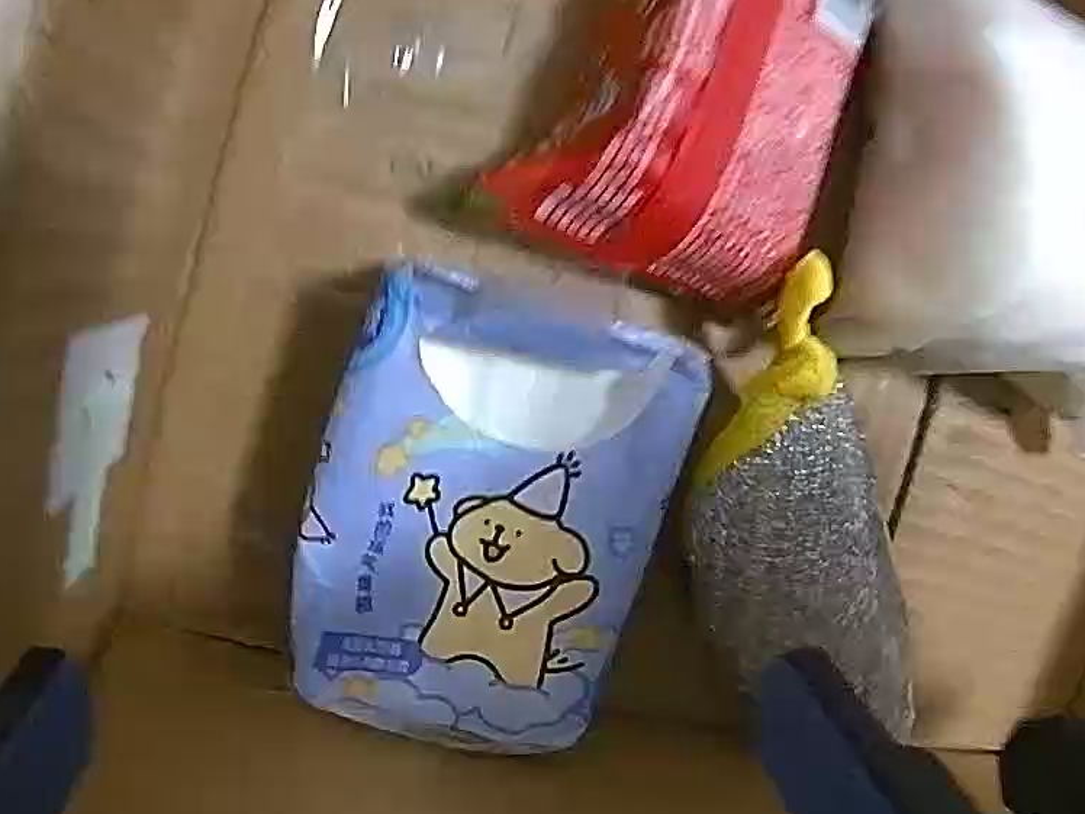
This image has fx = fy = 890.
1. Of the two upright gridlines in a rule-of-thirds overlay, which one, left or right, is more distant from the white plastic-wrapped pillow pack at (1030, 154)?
left
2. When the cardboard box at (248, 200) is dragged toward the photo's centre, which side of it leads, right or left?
right
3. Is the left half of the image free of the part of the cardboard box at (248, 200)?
no
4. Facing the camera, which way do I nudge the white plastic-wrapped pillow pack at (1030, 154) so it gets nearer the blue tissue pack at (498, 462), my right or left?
right
